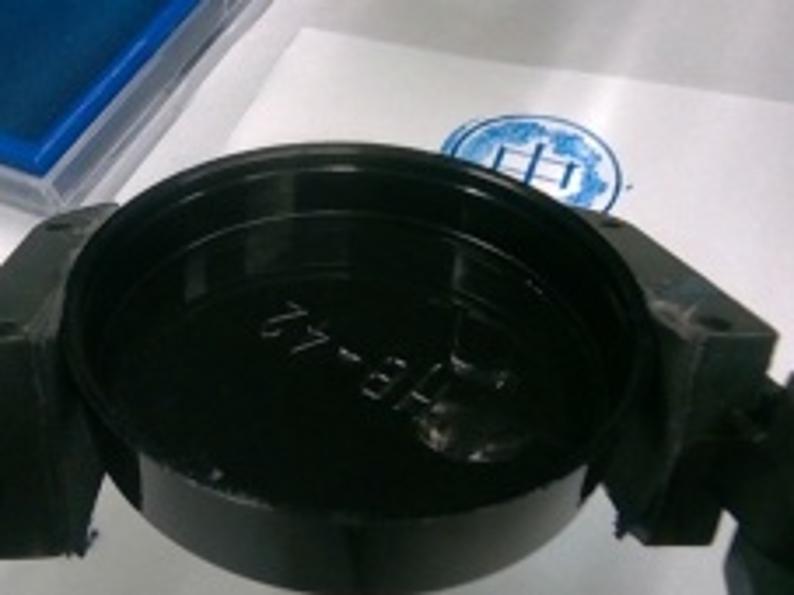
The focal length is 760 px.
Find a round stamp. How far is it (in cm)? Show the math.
Location: (540, 148)
Endpoints: (474, 122), (619, 184)
Span in the image = √((619 − 474)² + (184 − 122)²) = 158 px
Actual span ≈ 3.8 cm
Depth = focal length × actual span / span in the image = 760 × 3.8 / 158 = 18.3 cm
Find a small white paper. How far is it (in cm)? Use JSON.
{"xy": [753, 180], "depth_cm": 17.2}
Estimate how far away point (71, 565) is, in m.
0.137
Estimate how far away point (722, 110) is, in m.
0.185
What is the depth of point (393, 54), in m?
0.209
